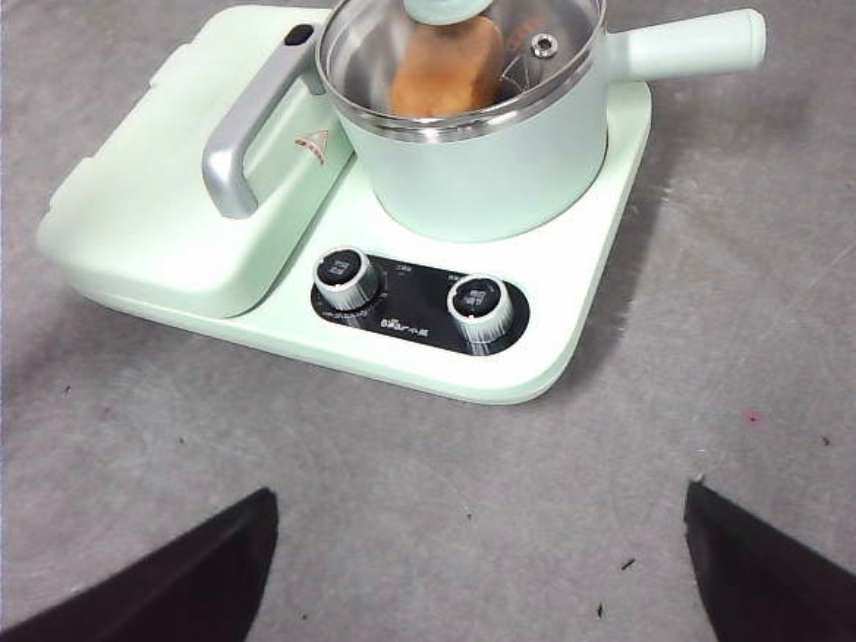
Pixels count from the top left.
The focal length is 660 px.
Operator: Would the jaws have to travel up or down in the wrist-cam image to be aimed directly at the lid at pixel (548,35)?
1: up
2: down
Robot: 1: up
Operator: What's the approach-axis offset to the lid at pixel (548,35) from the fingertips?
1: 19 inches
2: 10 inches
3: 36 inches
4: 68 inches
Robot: 2: 10 inches
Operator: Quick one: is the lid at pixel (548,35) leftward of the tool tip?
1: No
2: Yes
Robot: 1: No
